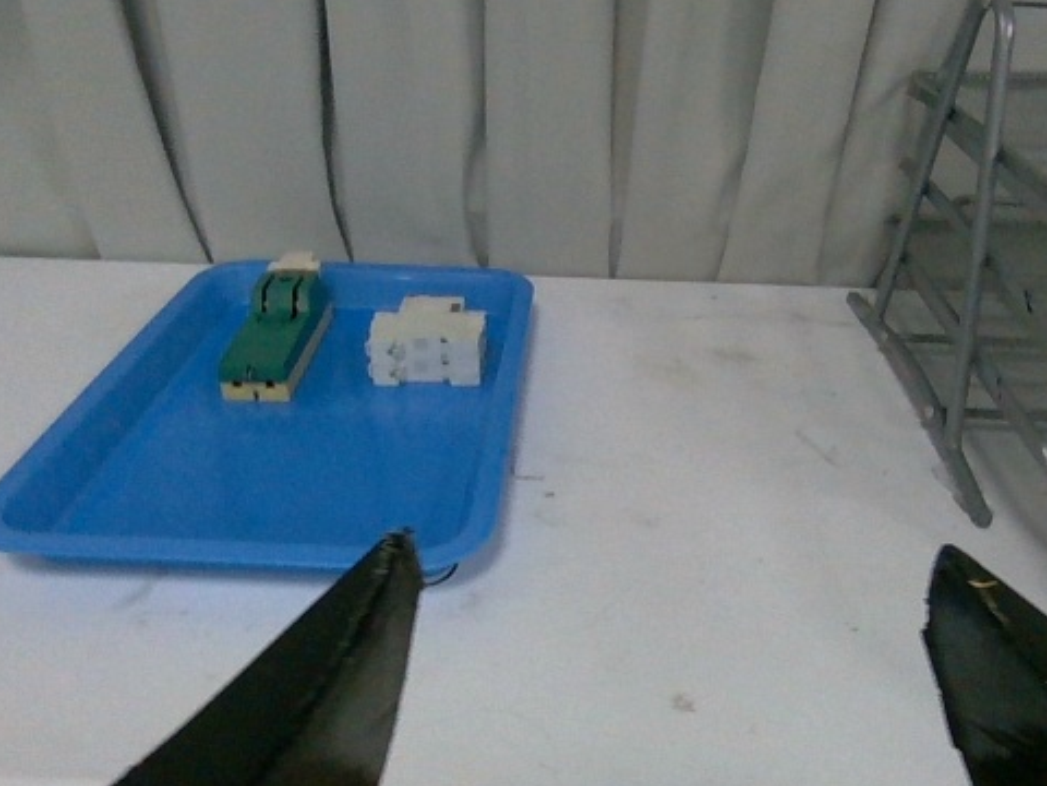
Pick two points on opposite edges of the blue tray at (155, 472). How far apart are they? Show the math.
Physical size ≈ 25.8 cm
Edge pixels: (67, 409), (514, 422)
Size in pixels = √((514 − 67)² + (422 − 409)²) = 447 px
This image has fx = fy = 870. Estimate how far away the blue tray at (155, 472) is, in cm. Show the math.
Depth = focal length × physical size / size in pixels = 870 × 25.8 / 447 = 50.2 cm
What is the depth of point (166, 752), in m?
0.07
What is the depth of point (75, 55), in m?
0.62
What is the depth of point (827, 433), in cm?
56.5
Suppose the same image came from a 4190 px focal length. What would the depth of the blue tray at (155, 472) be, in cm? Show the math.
Depth = focal length × physical size / size in pixels = 4190 × 25.8 / 447 = 241.8 cm
